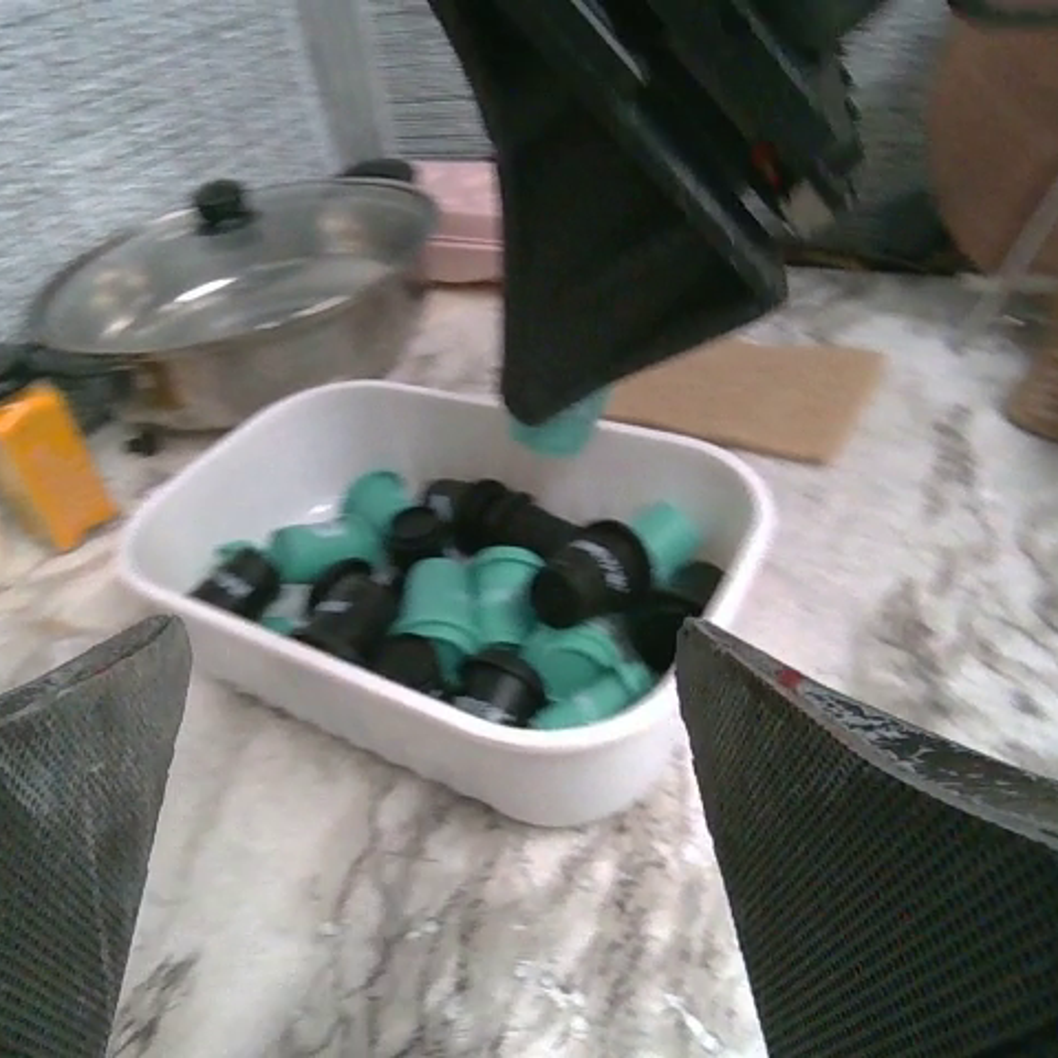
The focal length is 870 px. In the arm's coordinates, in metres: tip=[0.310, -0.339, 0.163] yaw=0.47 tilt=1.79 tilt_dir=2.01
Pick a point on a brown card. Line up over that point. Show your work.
Brown card: at (787, 402)
Going straight down, the gripper lands at: (511, 1030)
Error right in the image ≈ 0.167 m
Error up in the image ≈ 0.294 m
Image right, in the arm's axes = (cos(yaw), sin(yaw)) = (cos(0.47), sin(0.47)) = (0.892, 0.453)
Image up, in the arm's axes = (-sin(yaw), cos(yaw)) = (-0.453, 0.892)
Move = error right × image right + error up × image up = 0.167 × (0.892, 0.453) + 0.294 × (-0.453, 0.892) = (0.016, 0.338) m
New position = tip + move = (0.310, -0.339) + (0.016, 0.338) = (0.326, -0.001) m
Distance to move = √(0.016² + 0.338²) = 0.338 m
Lined up before moving (within 0.02 m)? 0.338 ≥ 0.02, so no
